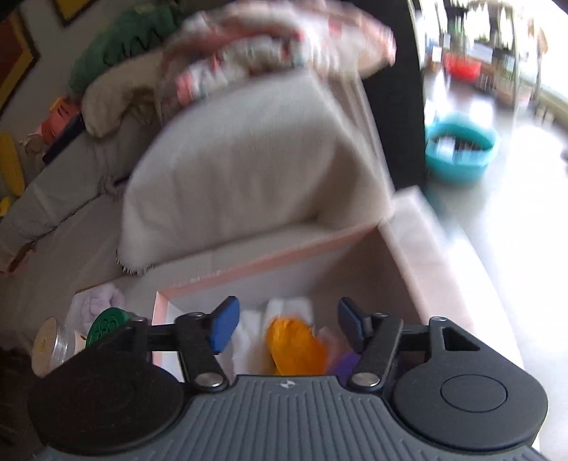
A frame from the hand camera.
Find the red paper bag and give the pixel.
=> not in frame
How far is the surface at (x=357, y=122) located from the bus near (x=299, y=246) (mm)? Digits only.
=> not in frame
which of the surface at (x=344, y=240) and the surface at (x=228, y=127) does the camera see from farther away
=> surface at (x=228, y=127)
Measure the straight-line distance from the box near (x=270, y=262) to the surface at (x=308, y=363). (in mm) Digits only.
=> 82
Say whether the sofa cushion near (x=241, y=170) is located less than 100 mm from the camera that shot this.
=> no
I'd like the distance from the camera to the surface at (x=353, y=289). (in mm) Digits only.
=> 220
